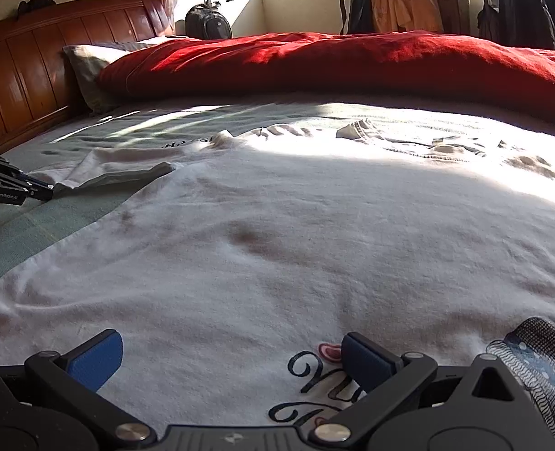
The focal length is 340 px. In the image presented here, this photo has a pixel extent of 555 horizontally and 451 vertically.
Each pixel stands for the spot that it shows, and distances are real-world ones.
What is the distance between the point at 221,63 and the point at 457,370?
872mm

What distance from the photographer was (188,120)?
2.041ft

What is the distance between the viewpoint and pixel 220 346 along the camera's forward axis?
0.490 ft

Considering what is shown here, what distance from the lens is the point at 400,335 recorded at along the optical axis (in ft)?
0.469

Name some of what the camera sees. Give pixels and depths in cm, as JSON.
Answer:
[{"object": "white shirt", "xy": [291, 239], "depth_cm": 21.7}]

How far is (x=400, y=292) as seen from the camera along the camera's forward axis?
16.5 centimetres

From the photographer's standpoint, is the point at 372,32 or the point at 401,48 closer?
the point at 401,48

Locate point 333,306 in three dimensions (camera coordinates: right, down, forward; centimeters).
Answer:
(2.8, 3.9, 16.3)

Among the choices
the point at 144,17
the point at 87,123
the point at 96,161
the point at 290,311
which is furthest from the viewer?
the point at 144,17

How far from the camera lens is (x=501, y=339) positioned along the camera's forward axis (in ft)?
0.431

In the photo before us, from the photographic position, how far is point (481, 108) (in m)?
0.512

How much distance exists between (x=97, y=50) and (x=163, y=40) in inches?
15.71

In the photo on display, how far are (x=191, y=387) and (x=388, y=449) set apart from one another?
103 mm

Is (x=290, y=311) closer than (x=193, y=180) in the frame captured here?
Yes

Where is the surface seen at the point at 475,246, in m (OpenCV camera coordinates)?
(0.125, 0.010, 0.188)

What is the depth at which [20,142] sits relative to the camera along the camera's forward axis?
1009mm

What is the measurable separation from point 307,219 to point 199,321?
0.107 meters

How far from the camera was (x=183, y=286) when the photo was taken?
190 mm
